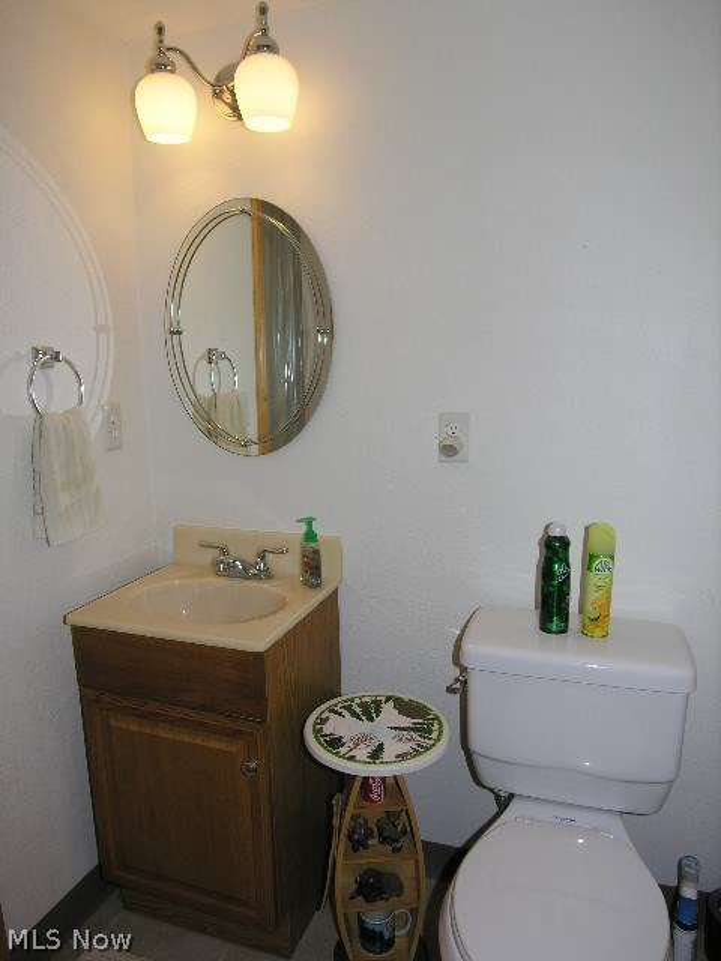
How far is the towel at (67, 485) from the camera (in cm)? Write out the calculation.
Endpoints: (51, 411), (67, 543)
Real size ≈ 29.8 cm
Size in the image = √((67 - 51)² + (543 - 411)²) = 133 px
Focal length ≈ 670 px
Depth = focal length × real size / size in the image = 670 × 29.8 / 133 = 150.1 cm
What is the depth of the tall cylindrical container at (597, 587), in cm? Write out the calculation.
Endpoints: (601, 522), (593, 638)
Real size ≈ 24.6 cm
Size in the image = √((601 - 593)² + (638 - 522)²) = 116 px
Depth = focal length × real size / size in the image = 670 × 24.6 / 116 = 142.1 cm
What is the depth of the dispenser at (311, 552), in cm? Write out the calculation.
Endpoints: (308, 516), (312, 588)
Real size ≈ 18.0 cm
Size in the image = √((312 - 308)² + (588 - 516)²) = 72 px
Depth = focal length × real size / size in the image = 670 × 18.0 / 72 = 167.5 cm
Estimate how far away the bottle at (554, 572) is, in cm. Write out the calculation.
Endpoints: (556, 523), (553, 635)
Real size ≈ 24.0 cm
Size in the image = √((556 - 553)² + (635 - 523)²) = 112 px
Depth = focal length × real size / size in the image = 670 × 24.0 / 112 = 143.6 cm
